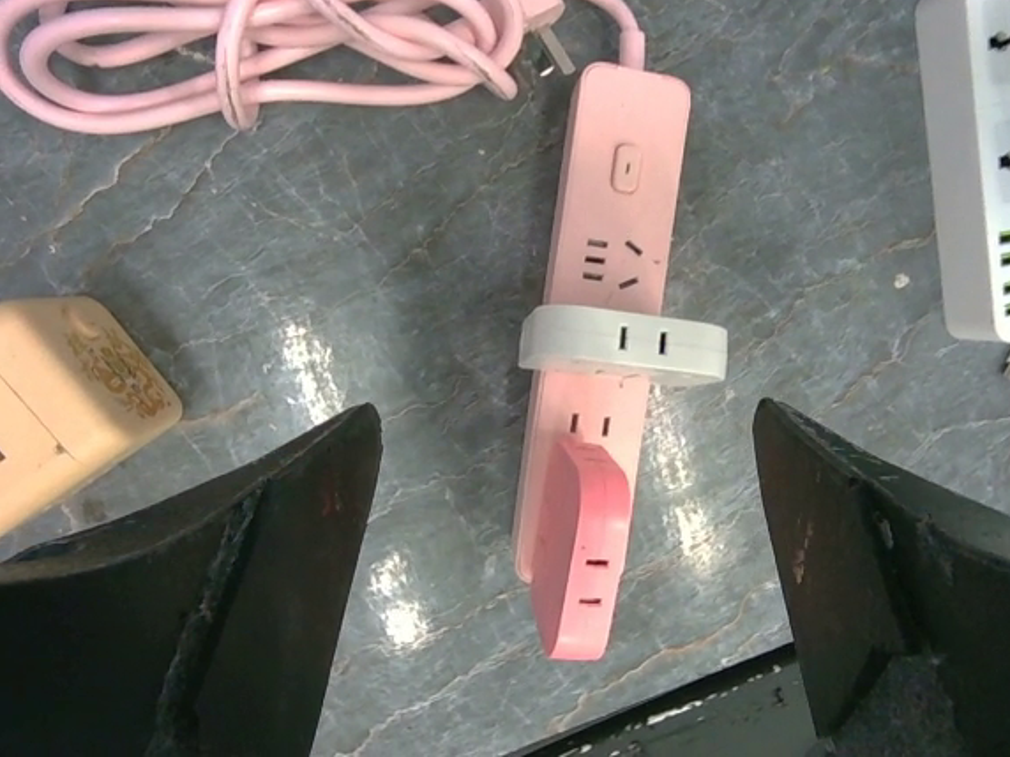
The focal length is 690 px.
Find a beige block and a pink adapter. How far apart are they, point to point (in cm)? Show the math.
Beige block: pixel (69, 396), depth ≈ 20.6 cm
Pink adapter: pixel (581, 554), depth ≈ 21.0 cm
Gap in the image plane ≈ 16.2 cm
Depth gap = 21.0 − 20.6 = 0.4 cm
Straight-line distance = √(gap in the image plane² + depth gap²) = √(16.2² + 0.4²) = 16.2 cm
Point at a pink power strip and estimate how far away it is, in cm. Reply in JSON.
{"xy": [617, 210], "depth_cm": 26.3}
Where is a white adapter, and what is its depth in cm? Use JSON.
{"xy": [624, 344], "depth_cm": 20.9}
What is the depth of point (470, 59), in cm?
23.1
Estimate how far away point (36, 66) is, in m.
0.221
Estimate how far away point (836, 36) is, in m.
0.303
